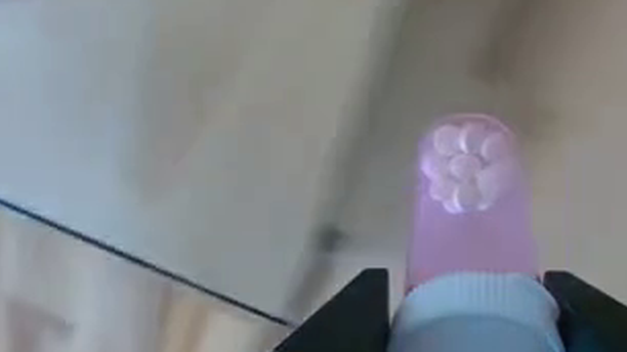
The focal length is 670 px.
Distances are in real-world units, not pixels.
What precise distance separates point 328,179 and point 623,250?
127mm

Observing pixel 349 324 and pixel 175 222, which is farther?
pixel 175 222

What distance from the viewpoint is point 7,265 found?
38.5cm

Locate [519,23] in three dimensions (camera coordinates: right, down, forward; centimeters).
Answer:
(7.7, -5.7, 24.0)

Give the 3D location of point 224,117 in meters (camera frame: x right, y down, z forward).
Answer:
(-0.031, -0.021, 0.246)

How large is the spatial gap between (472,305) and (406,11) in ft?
0.62

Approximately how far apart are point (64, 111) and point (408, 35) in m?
0.13

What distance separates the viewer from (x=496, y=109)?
0.26m

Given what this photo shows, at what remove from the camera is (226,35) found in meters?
0.23

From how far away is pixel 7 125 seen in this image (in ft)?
0.85

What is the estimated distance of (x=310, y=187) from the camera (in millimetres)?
248

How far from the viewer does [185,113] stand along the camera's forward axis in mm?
248

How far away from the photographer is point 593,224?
0.26 metres

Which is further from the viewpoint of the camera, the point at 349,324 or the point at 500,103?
the point at 500,103

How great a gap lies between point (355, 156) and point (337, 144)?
1.92 inches

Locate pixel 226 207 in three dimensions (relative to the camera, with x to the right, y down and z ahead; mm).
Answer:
(-32, 12, 258)

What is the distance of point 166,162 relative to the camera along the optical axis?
0.835ft

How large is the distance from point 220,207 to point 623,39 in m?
0.16

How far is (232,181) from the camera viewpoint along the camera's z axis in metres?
0.26

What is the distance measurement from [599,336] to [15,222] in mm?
347
